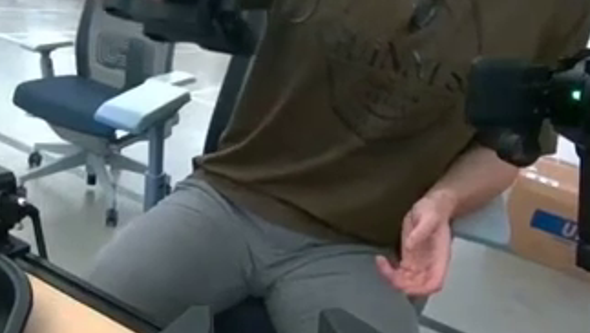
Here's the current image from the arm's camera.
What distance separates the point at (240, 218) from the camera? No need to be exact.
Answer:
approximately 68 cm
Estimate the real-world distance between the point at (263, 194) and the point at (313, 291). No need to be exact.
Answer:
approximately 12 cm
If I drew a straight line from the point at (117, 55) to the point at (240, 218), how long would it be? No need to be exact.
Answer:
approximately 204 cm
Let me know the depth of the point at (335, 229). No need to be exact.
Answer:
approximately 67 cm
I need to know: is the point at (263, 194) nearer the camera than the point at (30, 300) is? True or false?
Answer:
false
